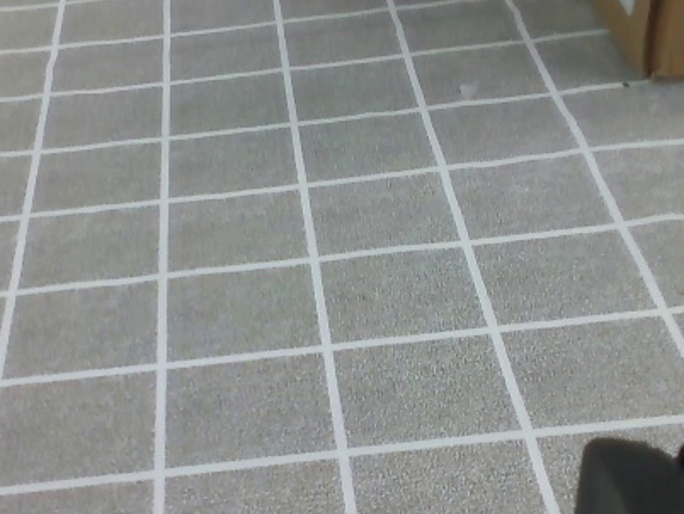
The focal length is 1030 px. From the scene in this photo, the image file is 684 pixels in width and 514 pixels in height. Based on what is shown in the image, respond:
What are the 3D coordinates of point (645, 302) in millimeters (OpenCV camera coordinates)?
(88, 13, 310)

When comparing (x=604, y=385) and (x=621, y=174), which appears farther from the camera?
(x=621, y=174)

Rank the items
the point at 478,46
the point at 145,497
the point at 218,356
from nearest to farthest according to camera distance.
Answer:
1. the point at 145,497
2. the point at 218,356
3. the point at 478,46

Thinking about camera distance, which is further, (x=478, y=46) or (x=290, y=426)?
(x=478, y=46)

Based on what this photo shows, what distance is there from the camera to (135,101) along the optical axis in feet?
1.333

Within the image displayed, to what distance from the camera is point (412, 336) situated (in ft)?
0.996

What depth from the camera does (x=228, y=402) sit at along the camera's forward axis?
0.940 feet

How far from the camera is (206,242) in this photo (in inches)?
13.37

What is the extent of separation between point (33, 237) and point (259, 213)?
7.7 centimetres

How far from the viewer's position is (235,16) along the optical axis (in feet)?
1.482

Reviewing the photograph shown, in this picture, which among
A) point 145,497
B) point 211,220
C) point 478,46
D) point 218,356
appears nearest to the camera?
point 145,497

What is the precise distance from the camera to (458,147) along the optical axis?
0.372 meters

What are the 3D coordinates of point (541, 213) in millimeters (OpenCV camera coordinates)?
(65, -14, 343)

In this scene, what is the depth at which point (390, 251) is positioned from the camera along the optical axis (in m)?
0.333

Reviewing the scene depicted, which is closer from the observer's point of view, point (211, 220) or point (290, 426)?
point (290, 426)

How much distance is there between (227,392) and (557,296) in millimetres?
103

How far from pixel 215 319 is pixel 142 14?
0.199 metres

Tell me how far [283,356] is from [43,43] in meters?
0.219

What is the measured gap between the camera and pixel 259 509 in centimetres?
25.9

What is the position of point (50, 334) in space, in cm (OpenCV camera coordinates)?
(-8.9, 2.4, 31.0)

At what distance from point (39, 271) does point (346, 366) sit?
110mm

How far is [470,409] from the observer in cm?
28.2
